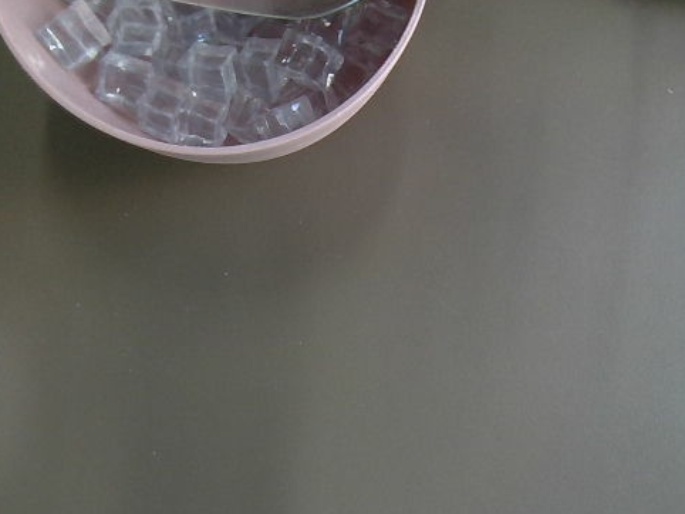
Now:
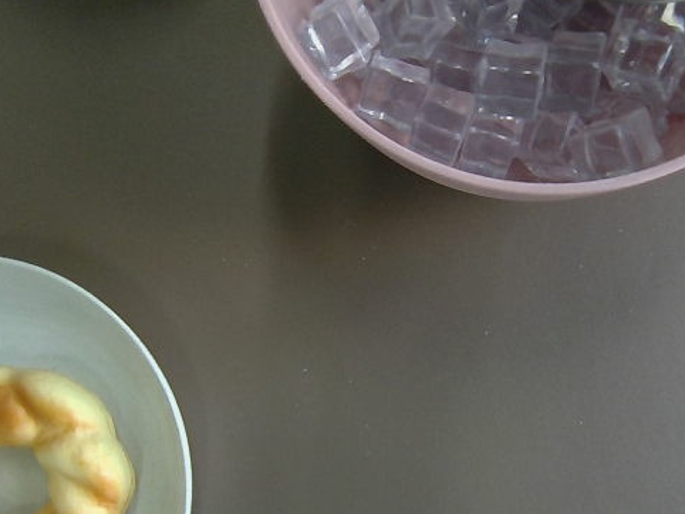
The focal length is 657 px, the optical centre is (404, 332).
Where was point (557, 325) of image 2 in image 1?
[282, 267]
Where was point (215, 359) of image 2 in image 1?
[2, 299]
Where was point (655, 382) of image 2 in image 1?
[357, 310]
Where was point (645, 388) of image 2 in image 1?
[350, 315]
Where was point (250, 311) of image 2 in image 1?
[32, 259]
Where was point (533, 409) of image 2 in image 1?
[263, 333]
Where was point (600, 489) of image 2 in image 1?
[315, 393]
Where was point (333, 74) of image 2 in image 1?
[71, 66]
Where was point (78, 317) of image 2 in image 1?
out of view
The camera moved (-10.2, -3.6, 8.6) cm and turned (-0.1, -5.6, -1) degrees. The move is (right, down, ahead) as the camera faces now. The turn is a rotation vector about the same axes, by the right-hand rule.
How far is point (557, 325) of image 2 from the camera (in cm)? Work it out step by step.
Same point in image 1: (282, 267)
Lens distortion: small
With the camera's turn undone = (282, 267) rotated by (0.1, 5.6, 1) degrees = (349, 265)
Parallax in x = 349 - 557 = -208 px
Pixels from centre = 349 - 404 = -55 px
Depth = (focal length · move right - pixels from centre · move ahead) / parallax = (657 · (-10.2) - (-55) · 8.6) / (-208) = (-6701.4 - (-473)) / (-208) = -6228.4 / (-208) = 29.9 cm
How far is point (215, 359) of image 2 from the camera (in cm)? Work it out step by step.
Same point in image 1: (2, 299)
Lens distortion: small
With the camera's turn undone = (2, 299) rotated by (0.1, 5.6, 1) degrees = (86, 293)
Parallax in x = 86 - 215 = -129 px
Pixels from centre = 86 - 404 = -318 px
Depth = (focal length · move right - pixels from centre · move ahead) / parallax = (657 · (-10.2) - (-318) · 8.6) / (-129) = (-6701.4 - (-2734.8)) / (-129) = -3966.6 / (-129) = 30.7 cm
